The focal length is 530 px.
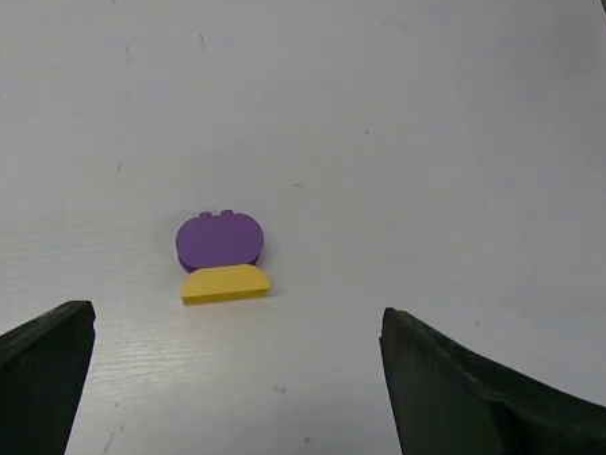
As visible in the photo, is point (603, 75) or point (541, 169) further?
point (603, 75)

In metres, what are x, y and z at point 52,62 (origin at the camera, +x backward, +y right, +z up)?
(-0.430, -0.208, 0.137)

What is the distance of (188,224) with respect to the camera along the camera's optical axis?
0.377 m

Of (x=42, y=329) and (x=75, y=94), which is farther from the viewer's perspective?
(x=75, y=94)

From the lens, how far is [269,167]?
436 millimetres

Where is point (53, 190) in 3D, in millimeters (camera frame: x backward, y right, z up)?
(-398, -194, 29)

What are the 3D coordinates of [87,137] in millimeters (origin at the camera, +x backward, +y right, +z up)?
(-416, -173, 72)

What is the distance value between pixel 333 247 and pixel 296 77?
0.500 feet

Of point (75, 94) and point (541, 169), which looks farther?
point (541, 169)

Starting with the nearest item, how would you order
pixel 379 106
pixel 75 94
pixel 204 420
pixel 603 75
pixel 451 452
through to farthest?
pixel 451 452
pixel 204 420
pixel 75 94
pixel 379 106
pixel 603 75

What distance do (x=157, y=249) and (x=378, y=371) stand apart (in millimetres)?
191

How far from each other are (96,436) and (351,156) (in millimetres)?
292

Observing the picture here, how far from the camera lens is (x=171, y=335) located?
38.1cm

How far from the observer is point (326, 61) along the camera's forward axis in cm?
47.5

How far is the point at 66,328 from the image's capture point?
124mm

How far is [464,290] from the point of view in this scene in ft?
1.421

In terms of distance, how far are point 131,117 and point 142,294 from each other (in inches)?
5.80

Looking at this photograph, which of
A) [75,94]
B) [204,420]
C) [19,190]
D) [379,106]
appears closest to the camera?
[204,420]

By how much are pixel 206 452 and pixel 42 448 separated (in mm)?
277

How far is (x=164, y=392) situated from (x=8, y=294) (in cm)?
13.5

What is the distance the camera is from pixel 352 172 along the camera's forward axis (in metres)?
0.447

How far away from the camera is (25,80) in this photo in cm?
42.2

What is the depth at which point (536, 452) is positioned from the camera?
69 millimetres
